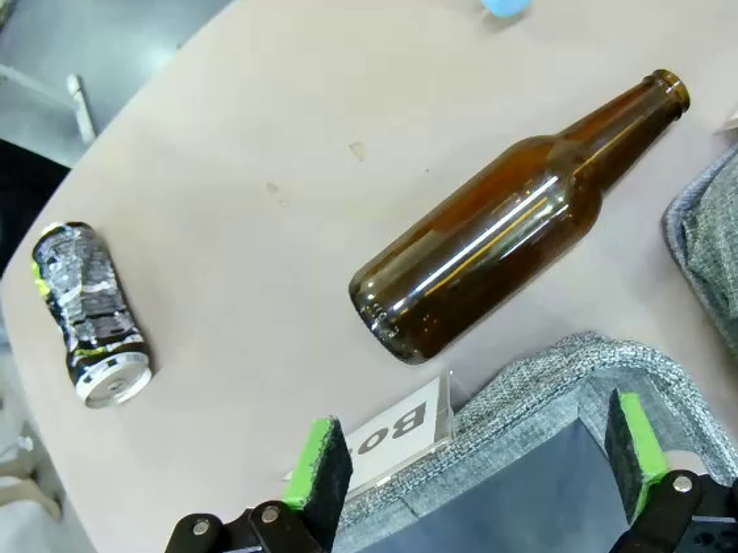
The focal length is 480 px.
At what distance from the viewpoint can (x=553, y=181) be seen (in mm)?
189

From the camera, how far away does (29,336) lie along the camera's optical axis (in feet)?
1.188

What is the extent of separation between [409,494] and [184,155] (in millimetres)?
266

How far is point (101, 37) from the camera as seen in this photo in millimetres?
1662

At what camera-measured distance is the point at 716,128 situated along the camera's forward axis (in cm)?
20.7

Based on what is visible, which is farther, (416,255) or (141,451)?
(141,451)

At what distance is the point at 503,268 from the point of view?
0.193 m

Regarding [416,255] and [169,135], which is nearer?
[416,255]

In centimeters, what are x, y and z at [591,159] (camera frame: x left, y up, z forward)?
(-9.7, 5.2, 19.0)

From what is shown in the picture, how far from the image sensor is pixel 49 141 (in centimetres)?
168.6

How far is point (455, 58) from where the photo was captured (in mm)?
260

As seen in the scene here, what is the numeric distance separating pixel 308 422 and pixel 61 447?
25.2 centimetres

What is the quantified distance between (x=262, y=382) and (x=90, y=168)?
247 millimetres

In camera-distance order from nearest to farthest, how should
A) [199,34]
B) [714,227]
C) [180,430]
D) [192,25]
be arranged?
[714,227], [180,430], [199,34], [192,25]

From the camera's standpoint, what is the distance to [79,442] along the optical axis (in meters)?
0.326

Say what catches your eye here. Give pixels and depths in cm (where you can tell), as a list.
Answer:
- brown glass bottle (518, 220)
- beige table (296, 126): 28.8 cm
- Bottle basket (545, 380): 15.6 cm
- crushed black can (91, 313): 28.1 cm

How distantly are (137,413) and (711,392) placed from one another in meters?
0.363

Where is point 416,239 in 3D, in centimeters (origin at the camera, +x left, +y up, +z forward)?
(-2.0, 1.6, 20.5)
